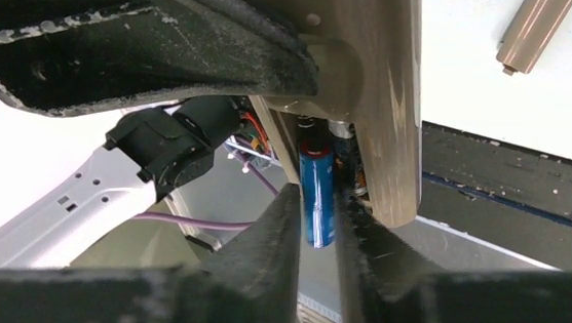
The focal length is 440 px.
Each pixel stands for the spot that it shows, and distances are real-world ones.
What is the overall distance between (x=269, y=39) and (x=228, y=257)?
0.041 metres

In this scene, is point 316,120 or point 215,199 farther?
point 215,199

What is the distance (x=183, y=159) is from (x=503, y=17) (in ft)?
1.037

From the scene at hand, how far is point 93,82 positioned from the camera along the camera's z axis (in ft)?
0.367

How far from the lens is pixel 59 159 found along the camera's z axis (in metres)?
0.726

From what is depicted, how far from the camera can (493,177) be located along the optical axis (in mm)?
357

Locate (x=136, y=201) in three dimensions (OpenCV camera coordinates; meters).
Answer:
(-0.139, 0.037, 0.426)

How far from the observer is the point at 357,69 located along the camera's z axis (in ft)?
0.297

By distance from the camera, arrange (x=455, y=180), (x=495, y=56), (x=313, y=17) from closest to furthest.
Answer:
(x=313, y=17) < (x=495, y=56) < (x=455, y=180)

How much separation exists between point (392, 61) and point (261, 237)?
46mm

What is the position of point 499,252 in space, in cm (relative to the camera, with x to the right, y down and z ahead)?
(20.3, 8.7, 40.8)

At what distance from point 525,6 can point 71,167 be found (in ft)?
2.317

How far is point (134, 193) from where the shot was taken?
1.386ft

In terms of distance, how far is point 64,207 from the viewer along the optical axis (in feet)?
1.310

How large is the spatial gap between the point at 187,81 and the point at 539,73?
0.262 meters

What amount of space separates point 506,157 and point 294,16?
308 mm

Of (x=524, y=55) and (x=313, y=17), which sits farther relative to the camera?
(x=524, y=55)

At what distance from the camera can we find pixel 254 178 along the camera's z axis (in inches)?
25.04

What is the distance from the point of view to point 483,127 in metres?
0.334

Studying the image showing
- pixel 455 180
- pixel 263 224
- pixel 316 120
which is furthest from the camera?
pixel 455 180

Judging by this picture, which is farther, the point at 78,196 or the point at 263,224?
the point at 78,196

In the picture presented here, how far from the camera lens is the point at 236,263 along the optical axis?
0.079 m

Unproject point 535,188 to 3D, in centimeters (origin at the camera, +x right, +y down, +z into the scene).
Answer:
(19.8, 2.1, 33.6)
